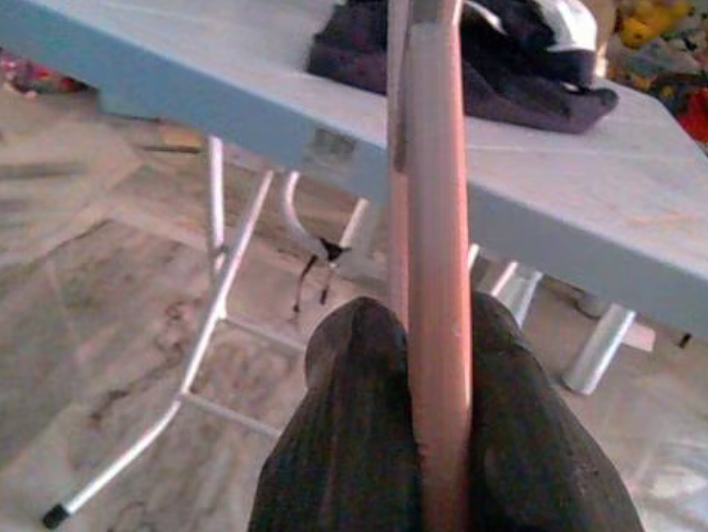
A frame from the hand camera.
**Question:** distance camera pixel (66,379)
I need it in cm.
**Answer:** Around 104.1 centimeters

**Question:** distance camera pixel (448,337)
I need it in cm.
**Answer:** Around 6.7 centimeters

**Question:** distance camera pixel (506,149)
I need it in cm.
**Answer:** Around 45.0 centimeters

**Question:** distance camera pixel (699,216)
I need it in cm.
**Answer:** Around 47.5 centimeters

**Question:** distance camera pixel (72,26)
I need it in cm.
**Answer:** Around 39.8 centimeters

**Question:** distance camera pixel (77,352)
I need it in cm.
**Answer:** Around 109.8 centimeters

